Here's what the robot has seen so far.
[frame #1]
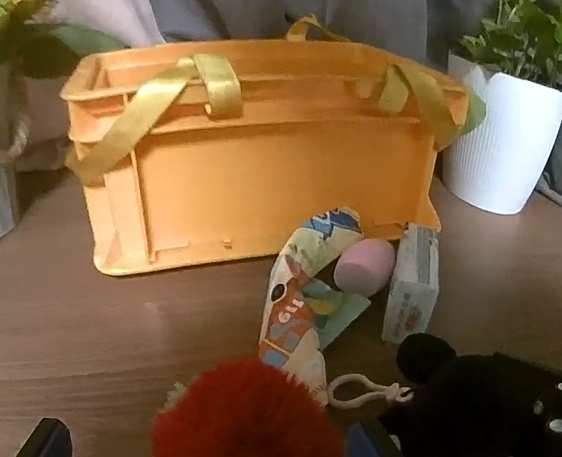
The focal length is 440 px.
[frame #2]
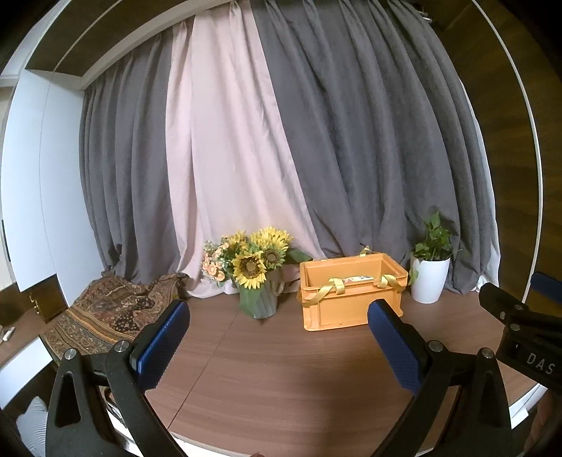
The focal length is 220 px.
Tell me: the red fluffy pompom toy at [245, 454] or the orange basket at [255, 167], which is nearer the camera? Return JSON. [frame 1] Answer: {"value": "red fluffy pompom toy"}
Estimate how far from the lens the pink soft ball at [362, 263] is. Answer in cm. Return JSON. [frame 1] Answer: {"value_cm": 29}
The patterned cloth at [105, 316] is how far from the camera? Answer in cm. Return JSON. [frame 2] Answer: {"value_cm": 57}
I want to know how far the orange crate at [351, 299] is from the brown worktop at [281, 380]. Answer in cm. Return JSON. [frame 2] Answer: {"value_cm": 26}
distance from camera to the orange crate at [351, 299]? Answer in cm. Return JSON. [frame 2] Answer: {"value_cm": 52}
